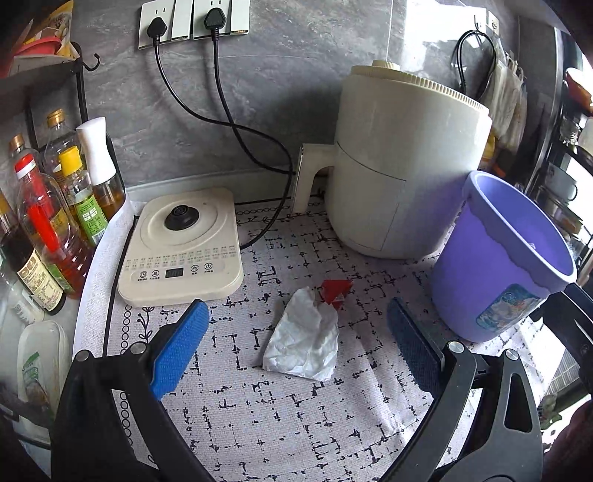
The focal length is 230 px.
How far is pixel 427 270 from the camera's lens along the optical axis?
31.3 centimetres

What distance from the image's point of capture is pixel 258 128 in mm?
358

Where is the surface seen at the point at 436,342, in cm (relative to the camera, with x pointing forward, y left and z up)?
(7.0, -5.5, -4.1)

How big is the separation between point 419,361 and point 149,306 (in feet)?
0.883

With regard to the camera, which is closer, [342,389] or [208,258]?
[342,389]

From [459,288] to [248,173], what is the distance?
0.374 metres

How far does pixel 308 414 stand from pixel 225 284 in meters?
0.162

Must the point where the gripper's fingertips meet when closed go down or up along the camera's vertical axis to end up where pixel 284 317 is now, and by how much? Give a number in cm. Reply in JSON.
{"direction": "down", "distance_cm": 5.3}

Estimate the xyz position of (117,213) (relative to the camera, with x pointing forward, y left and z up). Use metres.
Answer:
(0.292, 0.297, 0.040)

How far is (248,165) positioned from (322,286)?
0.260 metres

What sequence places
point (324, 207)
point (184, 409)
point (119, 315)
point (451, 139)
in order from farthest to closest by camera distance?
point (324, 207) → point (119, 315) → point (451, 139) → point (184, 409)

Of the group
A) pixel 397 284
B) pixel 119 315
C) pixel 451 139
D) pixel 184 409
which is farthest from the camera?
pixel 397 284

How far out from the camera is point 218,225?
1.031 feet

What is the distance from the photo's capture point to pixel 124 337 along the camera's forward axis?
19.6 cm

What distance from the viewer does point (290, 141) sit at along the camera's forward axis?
1.276 ft

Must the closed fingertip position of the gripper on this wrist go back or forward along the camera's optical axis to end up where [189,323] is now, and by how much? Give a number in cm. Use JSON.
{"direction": "back", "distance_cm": 4.2}

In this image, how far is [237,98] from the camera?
1.026 ft

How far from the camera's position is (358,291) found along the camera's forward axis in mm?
280

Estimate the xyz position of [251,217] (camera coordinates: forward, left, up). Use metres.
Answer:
(0.381, 0.075, 0.034)

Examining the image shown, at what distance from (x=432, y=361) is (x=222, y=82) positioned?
0.402 m

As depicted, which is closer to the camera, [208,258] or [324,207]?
[208,258]

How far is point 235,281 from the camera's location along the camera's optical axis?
248mm

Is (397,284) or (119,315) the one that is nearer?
(119,315)

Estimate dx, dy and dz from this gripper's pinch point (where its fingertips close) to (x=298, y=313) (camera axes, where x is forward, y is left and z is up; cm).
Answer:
(10.8, -0.3, -4.7)

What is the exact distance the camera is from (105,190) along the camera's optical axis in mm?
263

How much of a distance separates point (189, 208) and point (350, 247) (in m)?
0.252

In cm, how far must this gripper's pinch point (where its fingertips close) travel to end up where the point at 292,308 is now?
11.8
